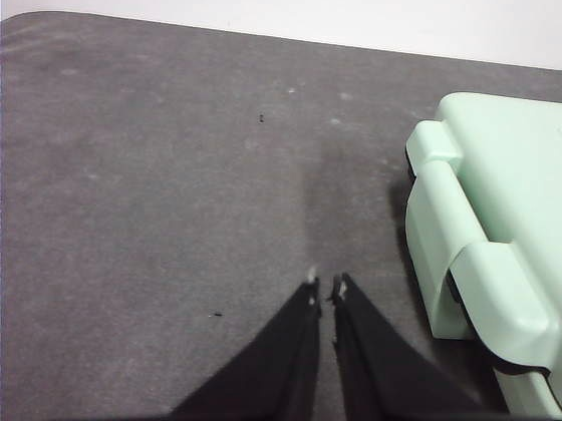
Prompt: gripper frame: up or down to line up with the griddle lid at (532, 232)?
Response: It's down.

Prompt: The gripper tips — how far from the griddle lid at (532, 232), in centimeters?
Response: It measures 12.7 centimeters.

